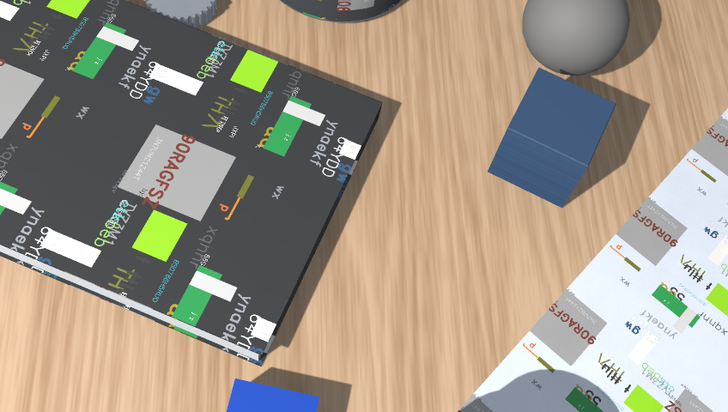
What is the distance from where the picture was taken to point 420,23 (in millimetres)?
502

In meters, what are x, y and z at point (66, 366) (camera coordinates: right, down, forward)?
(-0.123, 0.066, 0.394)

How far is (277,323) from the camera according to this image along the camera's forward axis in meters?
0.413

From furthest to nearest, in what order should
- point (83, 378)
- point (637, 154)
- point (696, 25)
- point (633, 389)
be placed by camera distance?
point (696, 25) → point (637, 154) → point (633, 389) → point (83, 378)

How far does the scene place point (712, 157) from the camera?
48.3 centimetres

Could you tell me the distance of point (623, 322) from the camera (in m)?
0.434

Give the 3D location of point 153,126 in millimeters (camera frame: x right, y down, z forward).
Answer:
(-96, -36, 436)

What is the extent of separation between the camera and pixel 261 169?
1.417 feet

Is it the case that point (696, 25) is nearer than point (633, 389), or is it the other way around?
point (633, 389)

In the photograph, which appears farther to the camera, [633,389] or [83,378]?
[633,389]

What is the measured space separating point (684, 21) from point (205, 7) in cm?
26.0

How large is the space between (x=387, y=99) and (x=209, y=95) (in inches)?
3.50

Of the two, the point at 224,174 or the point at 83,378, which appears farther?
the point at 224,174

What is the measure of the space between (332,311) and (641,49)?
8.97 inches

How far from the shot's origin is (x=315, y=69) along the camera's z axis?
48.0 cm

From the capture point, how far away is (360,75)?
0.482 meters

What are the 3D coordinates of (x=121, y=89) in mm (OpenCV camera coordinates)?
(-112, -54, 443)

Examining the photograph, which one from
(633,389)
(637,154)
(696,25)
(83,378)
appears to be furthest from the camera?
(696,25)

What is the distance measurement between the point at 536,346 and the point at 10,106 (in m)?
0.259

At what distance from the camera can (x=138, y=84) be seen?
1.462 feet

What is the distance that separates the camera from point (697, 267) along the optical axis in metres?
0.452

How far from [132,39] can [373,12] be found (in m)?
0.122

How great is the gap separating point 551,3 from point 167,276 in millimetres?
222
